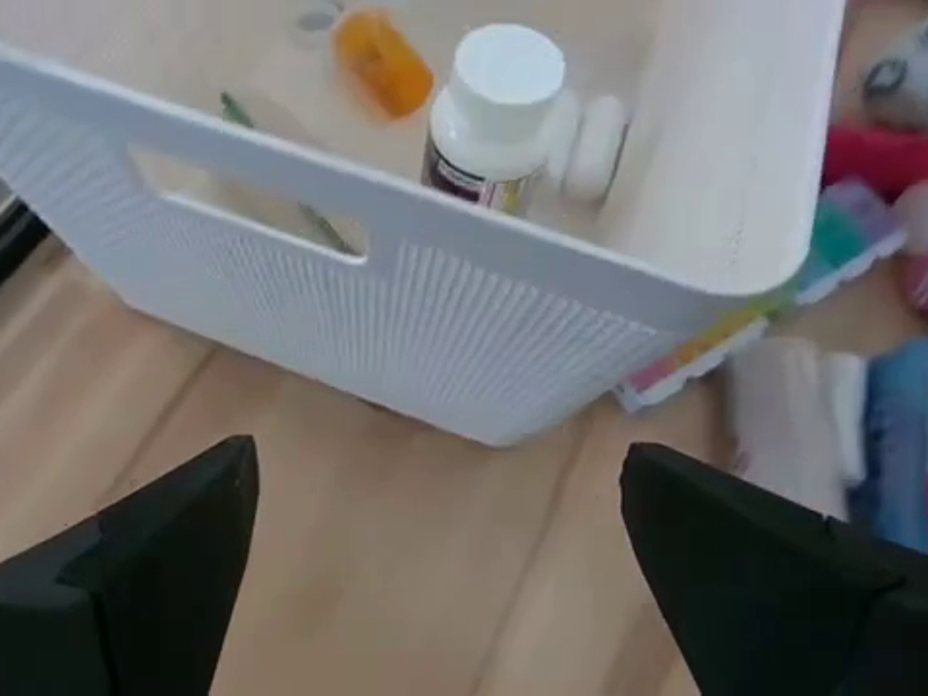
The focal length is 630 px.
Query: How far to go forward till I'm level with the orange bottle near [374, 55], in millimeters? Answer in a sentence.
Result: The orange bottle near [374, 55] lies ahead of the gripper tips, along the gripper axis, by 361 mm.
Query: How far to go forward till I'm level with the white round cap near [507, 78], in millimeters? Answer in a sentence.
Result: The white round cap near [507, 78] lies ahead of the gripper tips, along the gripper axis, by 199 mm.
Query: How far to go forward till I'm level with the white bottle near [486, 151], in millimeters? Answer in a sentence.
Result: The white bottle near [486, 151] lies ahead of the gripper tips, along the gripper axis, by 183 mm.
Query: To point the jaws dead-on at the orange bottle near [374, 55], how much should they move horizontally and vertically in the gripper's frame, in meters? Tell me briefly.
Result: Move the gripper 0.017 m left and 0.101 m up.
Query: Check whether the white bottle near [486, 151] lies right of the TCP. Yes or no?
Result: Yes.
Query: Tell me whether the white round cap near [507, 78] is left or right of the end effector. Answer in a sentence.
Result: To reach the white round cap near [507, 78], the hand has to go right.
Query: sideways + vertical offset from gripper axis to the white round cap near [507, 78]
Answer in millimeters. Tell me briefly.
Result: The gripper should go 43 mm right and 76 mm up.
